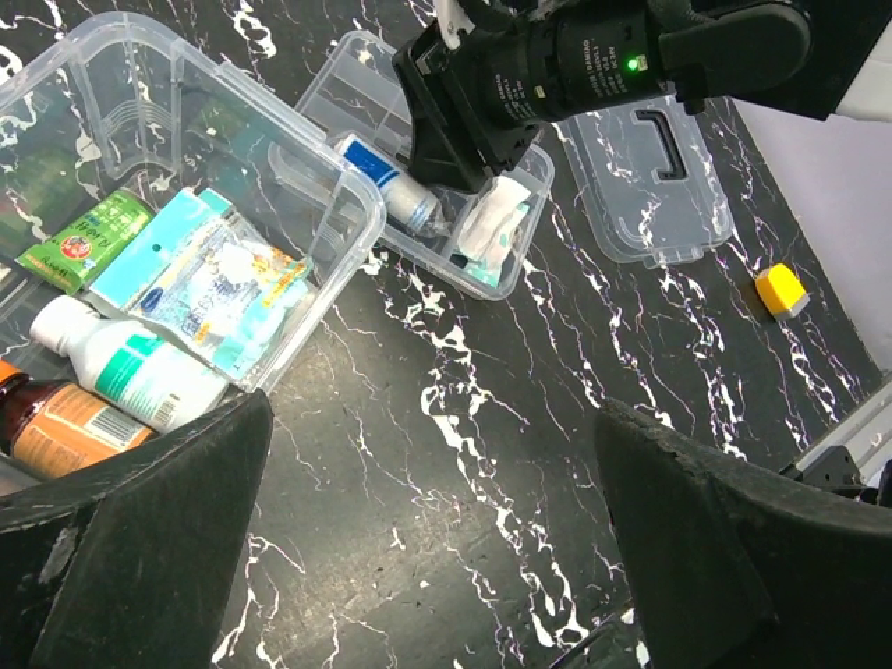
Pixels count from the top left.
The way the small yellow block at x=781, y=289 must go, vertically in the frame, to land at the dark handle is up.
the way the small yellow block at x=781, y=289 has to move sideways to be horizontally centred in the shot: left.
